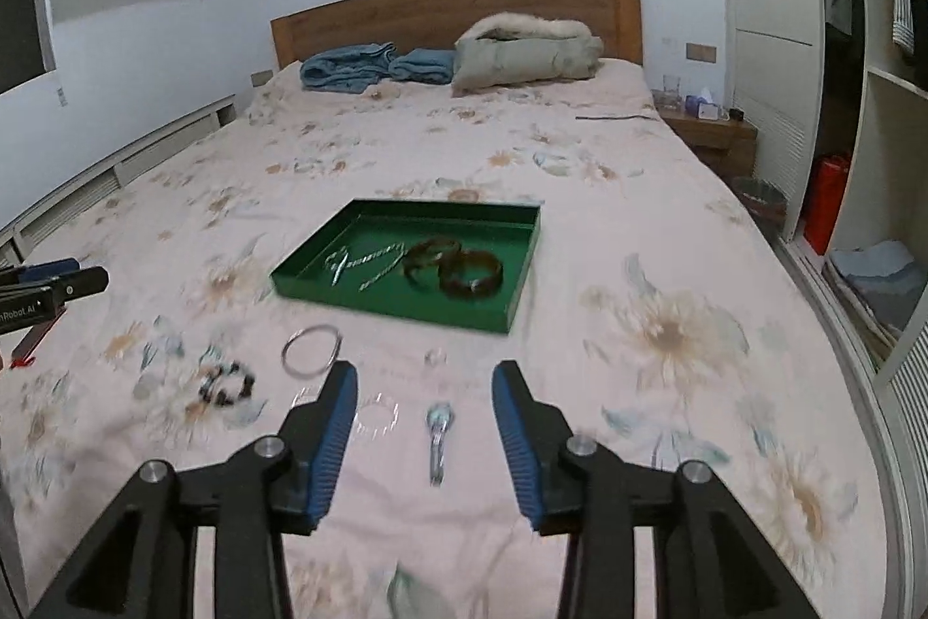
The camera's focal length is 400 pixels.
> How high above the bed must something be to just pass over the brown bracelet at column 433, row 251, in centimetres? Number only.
2
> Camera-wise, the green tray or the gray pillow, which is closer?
green tray
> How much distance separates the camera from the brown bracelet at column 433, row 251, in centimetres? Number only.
51
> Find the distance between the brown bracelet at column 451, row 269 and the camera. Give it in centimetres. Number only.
47
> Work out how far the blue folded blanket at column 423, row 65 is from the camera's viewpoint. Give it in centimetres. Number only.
146
